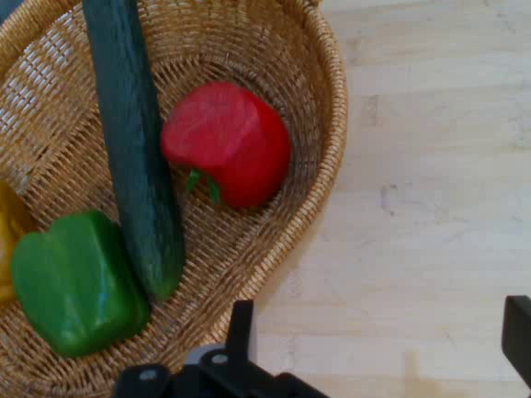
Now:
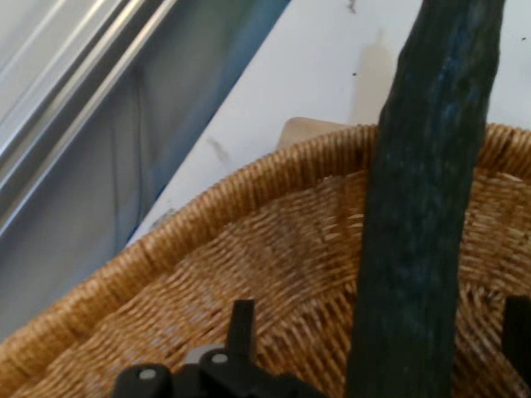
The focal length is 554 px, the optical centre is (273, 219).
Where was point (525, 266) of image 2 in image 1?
[213, 31]
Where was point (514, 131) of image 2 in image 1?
out of view
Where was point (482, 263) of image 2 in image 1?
[193, 38]
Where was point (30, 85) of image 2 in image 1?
out of view
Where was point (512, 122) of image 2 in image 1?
out of view
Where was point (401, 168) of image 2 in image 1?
out of view
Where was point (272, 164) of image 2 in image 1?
out of view
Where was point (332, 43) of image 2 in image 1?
out of view
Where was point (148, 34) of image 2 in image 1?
out of view
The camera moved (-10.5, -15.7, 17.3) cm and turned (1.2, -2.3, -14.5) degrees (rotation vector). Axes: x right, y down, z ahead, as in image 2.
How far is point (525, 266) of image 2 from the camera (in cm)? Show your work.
Same point in image 1: (213, 31)
Lens distortion: small
Without the rotation = (213, 31) rotated by (-1.2, 2.3, 14.5) degrees = (283, 38)
Shift in x = 283 - 525 = -242 px
Pixels from centre = 283 - 273 = 10 px
Depth = (focal length * move right - pixels from centre * move ahead) / shift = (554 * (-10.5) - 10 * 17.3) / (-242) = (-5817 - 173) / (-242) = -5990 / (-242) = 24.8 cm
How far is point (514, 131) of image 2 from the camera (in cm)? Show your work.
Same point in image 1: out of view, so can't triangulate
Estimated depth ~ 21.0 cm
